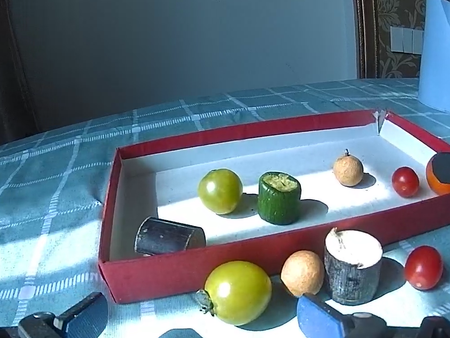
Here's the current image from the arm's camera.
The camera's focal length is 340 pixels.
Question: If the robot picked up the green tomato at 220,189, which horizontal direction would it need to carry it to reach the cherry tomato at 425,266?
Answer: right

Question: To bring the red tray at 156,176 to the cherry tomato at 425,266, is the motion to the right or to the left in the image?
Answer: right

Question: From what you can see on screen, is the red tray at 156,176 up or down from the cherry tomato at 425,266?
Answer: up

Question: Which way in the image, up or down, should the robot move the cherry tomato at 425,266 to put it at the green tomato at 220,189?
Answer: up

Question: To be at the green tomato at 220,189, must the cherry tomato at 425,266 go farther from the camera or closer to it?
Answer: farther

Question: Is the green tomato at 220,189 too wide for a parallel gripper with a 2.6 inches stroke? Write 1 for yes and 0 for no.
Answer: 0

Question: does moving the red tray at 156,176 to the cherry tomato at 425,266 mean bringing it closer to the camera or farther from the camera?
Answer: closer

